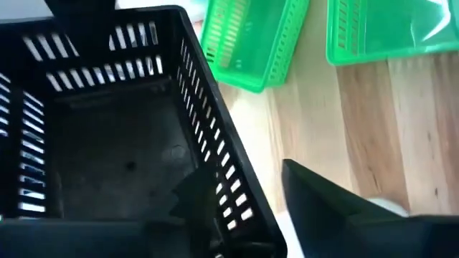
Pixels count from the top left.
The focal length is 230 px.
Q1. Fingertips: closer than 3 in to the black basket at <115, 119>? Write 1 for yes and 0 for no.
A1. 0

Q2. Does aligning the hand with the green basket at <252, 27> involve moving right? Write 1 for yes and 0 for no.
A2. 1

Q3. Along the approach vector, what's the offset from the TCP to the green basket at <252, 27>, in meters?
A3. 0.239 m

